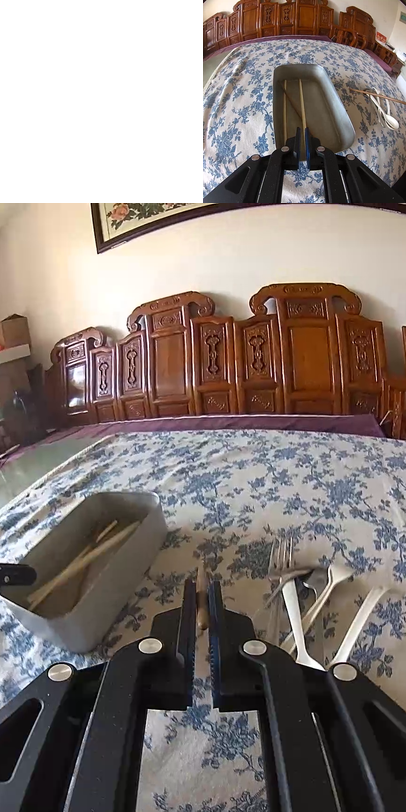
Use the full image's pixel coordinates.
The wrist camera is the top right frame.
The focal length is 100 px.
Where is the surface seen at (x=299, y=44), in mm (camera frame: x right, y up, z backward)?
(-29, 321, -467)

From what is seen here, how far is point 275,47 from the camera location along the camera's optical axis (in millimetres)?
423

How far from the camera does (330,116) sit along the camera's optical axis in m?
0.210

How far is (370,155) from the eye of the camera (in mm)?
155

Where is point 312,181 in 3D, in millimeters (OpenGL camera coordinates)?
(15, -139, -124)

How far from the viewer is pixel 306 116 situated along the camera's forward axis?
8.00 inches

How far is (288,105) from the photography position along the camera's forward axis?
21.6 centimetres

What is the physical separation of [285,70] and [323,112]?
0.451 ft

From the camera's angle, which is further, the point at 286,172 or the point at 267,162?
the point at 286,172

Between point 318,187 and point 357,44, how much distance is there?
3.629 feet

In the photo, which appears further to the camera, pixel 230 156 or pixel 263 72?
pixel 263 72

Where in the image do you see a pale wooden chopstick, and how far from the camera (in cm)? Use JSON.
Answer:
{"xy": [302, 101], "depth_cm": 22.4}

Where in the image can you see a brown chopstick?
(379, 96)

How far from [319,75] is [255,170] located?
244 mm

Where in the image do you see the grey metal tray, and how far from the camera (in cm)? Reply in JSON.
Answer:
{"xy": [340, 115], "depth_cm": 17.4}

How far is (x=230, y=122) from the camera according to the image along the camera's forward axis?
0.171m

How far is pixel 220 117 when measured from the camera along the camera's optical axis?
0.173 metres

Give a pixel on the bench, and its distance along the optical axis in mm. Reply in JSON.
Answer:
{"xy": [240, 101], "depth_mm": 209}

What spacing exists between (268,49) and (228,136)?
0.419 meters

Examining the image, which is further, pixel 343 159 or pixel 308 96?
pixel 308 96

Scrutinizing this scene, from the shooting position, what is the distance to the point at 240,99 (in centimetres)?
21.2
